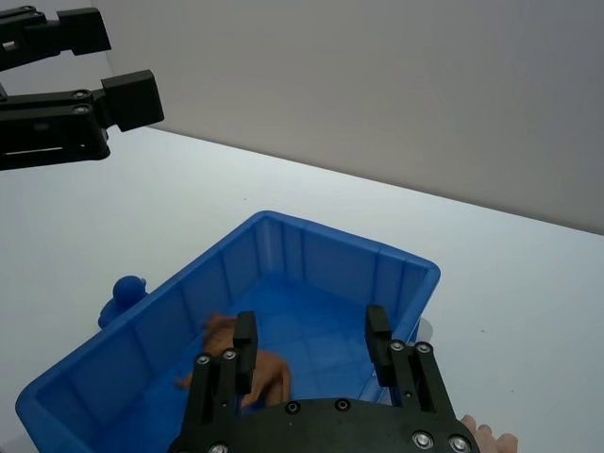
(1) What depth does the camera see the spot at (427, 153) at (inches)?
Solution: The spot at (427, 153) sits about 19.6 inches away.
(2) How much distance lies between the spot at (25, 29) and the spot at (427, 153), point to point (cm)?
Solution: 44.4 centimetres
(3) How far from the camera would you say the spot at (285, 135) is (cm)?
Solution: The camera is 60.7 centimetres from the spot at (285, 135).
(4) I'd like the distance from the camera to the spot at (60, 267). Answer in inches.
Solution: Approximately 17.0 inches.
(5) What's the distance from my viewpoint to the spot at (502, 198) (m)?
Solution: The depth is 0.476 metres.
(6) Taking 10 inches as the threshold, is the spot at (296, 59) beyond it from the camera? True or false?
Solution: True
